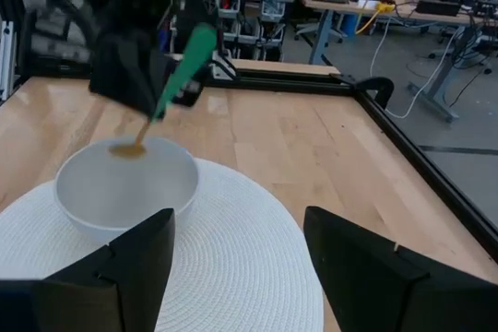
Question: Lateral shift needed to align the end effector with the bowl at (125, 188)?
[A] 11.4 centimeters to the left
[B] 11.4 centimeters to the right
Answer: A

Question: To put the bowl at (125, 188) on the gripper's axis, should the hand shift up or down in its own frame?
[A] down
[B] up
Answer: A

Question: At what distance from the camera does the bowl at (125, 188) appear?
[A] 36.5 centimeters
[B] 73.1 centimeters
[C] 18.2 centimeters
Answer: A

